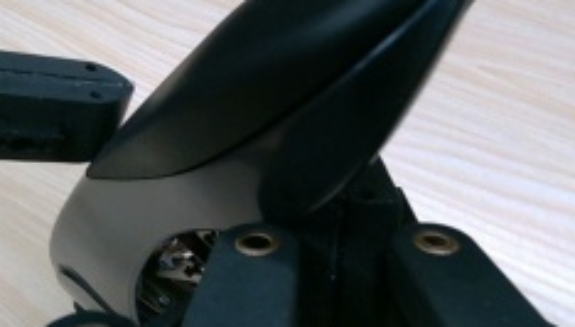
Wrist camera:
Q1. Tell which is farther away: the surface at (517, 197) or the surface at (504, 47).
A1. I think the surface at (504, 47).

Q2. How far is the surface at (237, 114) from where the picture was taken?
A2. The camera is 2.8 in from the surface at (237, 114).

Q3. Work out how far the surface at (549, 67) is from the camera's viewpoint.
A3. Close to 13.3 in.

